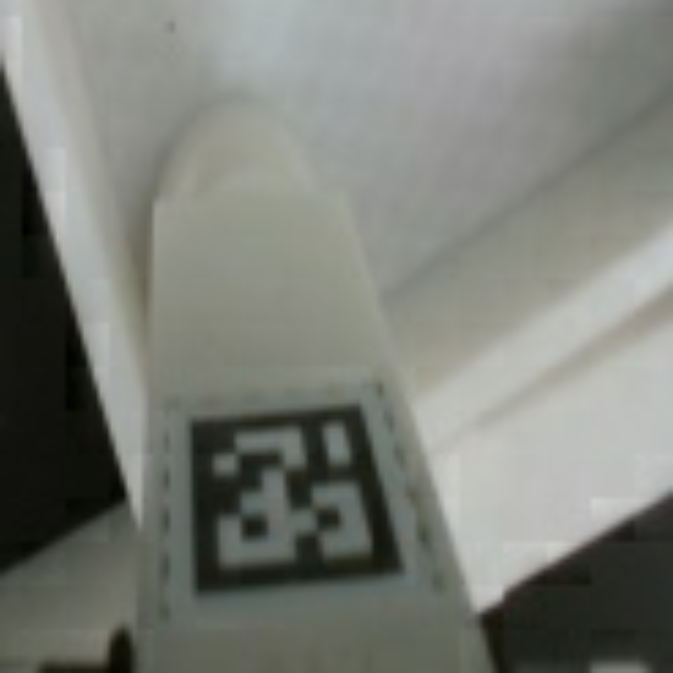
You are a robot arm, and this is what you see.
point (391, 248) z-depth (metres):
0.177
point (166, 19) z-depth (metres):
0.157
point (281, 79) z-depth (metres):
0.164
